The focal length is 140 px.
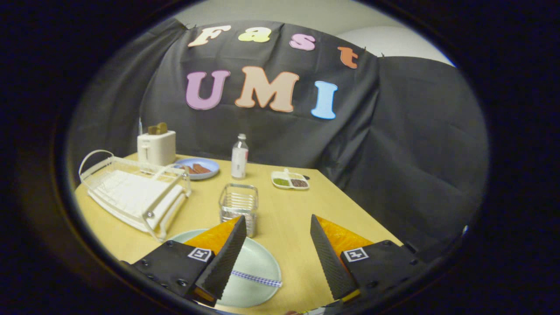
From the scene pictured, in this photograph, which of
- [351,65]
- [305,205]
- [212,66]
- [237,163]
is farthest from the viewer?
[351,65]

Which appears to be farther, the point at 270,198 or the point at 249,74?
the point at 249,74

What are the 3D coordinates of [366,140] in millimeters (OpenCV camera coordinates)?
(618, -197, 932)

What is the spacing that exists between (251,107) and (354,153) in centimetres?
76.9

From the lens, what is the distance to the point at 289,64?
718mm

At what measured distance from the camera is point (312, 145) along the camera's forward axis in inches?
34.98

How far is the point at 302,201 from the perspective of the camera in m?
0.450

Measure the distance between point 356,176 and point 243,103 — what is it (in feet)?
3.176

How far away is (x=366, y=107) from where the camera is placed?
85.9 centimetres

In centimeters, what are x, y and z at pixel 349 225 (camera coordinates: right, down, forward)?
(17.5, 18.9, 32.0)

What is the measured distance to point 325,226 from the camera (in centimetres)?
11.5

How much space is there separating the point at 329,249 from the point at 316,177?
0.643m

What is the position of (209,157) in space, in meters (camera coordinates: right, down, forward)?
(-0.487, -0.045, 0.850)

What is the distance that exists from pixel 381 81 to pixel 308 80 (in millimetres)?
638

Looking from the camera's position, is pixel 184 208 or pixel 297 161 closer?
pixel 184 208

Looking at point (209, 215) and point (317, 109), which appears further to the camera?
point (317, 109)

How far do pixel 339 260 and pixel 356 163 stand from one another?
3.432 feet

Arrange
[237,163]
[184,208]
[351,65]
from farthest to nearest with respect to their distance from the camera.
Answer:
[351,65] > [237,163] > [184,208]

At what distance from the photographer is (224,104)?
2.458ft

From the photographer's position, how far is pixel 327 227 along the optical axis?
0.373ft

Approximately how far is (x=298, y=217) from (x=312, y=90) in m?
0.849

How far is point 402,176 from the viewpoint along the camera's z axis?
620 millimetres

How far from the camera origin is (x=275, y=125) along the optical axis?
847 millimetres
